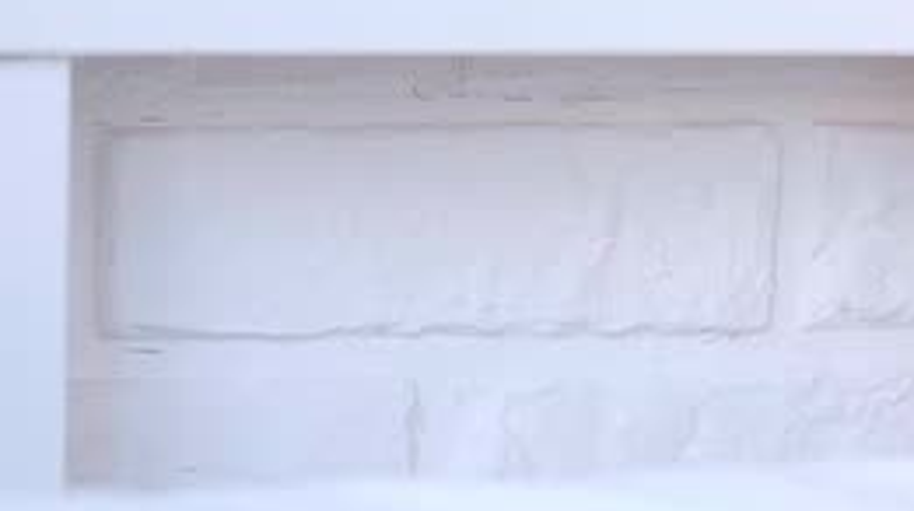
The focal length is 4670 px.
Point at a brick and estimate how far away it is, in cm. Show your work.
Pixel: (439, 232)
Edge pixels: (110, 232), (768, 232)
Apparent size = 768 - 110 = 658 px
Physical size ≈ 24.0 cm
Distance = focal length * physical size / apparent size = 4670 * 24.0 / 658 = 170.3 cm
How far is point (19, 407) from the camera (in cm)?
156.1
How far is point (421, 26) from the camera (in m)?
1.57
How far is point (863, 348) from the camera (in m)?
1.76
